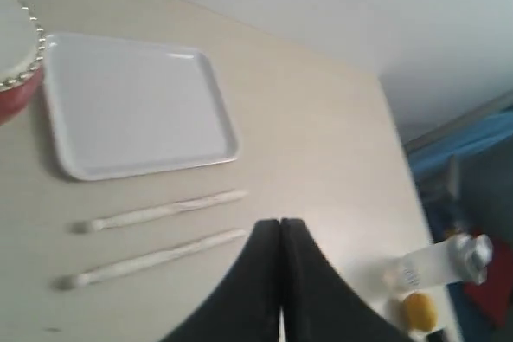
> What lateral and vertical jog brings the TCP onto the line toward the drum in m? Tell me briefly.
Approximately 0.229 metres left and 0.022 metres up.
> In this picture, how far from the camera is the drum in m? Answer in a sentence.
It's about 0.387 metres away.
